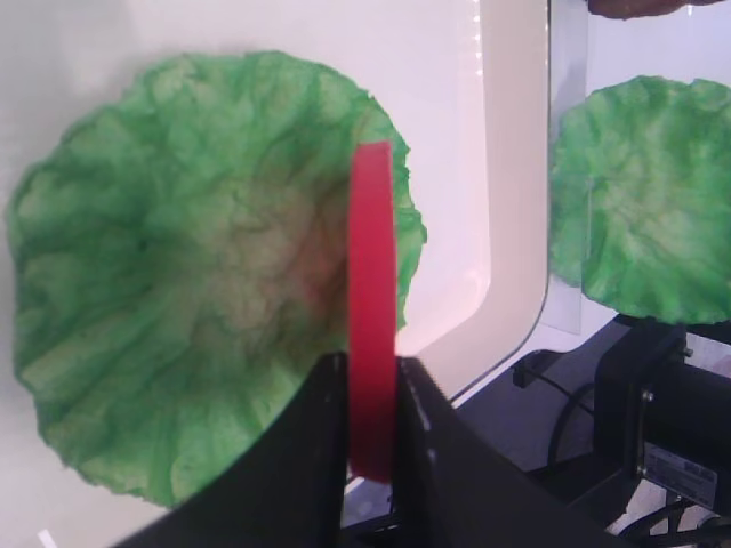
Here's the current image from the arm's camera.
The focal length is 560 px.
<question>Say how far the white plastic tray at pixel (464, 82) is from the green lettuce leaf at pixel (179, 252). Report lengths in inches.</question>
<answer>5.4</answer>
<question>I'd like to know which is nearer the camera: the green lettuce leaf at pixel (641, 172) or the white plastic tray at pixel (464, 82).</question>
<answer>white plastic tray</answer>
